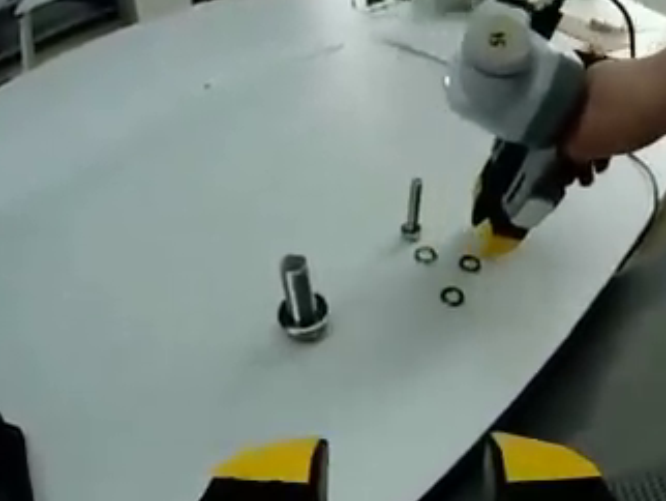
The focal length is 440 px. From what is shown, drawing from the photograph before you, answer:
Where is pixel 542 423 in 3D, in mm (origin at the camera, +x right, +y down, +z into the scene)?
(145, 124, 267)

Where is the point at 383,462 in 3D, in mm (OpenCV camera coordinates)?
(28, 132, 248)

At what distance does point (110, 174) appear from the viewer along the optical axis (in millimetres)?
477

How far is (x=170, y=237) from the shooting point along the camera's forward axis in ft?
1.305

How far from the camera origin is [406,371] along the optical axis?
0.959ft

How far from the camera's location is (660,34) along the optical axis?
40.99 inches

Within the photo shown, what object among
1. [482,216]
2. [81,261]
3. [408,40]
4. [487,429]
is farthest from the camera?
[408,40]

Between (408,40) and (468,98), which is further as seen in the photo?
(408,40)

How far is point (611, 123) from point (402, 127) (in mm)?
320

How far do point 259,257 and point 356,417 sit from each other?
0.538 ft

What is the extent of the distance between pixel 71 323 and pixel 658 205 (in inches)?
24.61

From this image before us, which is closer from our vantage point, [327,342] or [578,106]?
[578,106]

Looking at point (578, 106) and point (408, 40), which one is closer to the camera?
point (578, 106)

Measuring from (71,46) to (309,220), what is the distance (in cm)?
441.7

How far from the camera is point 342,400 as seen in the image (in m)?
0.280

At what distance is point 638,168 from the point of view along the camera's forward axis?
1.496ft

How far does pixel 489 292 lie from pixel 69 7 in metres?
5.401

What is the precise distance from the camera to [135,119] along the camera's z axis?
1.881ft

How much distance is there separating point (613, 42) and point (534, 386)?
1.008 m

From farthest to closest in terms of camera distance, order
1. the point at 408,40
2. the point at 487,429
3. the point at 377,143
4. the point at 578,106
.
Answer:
1. the point at 408,40
2. the point at 377,143
3. the point at 487,429
4. the point at 578,106

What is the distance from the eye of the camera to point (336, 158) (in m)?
0.471

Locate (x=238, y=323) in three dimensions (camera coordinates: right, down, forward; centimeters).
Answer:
(-7.3, 5.5, 32.7)

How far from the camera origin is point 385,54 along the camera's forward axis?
0.693 m
